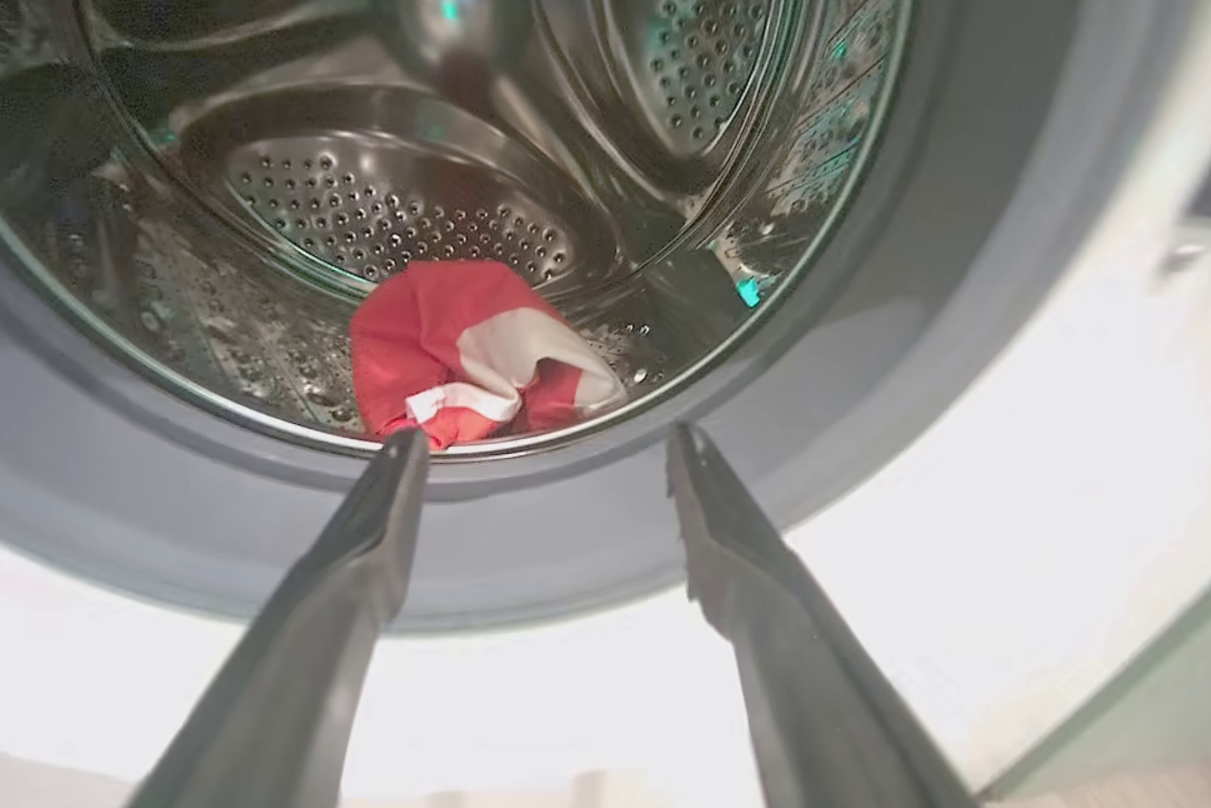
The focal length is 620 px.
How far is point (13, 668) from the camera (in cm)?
20.6
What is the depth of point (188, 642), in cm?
21.3
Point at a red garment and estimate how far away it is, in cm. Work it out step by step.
Pixel: (471, 358)
Opposite edges: (352, 369), (571, 329)
Size in the image = √((571 - 352)² + (369 - 329)²) = 223 px
Actual size ≈ 11.4 cm
Depth = focal length · actual size / size in the image = 620 · 11.4 / 223 = 31.7 cm
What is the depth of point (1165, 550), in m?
0.204
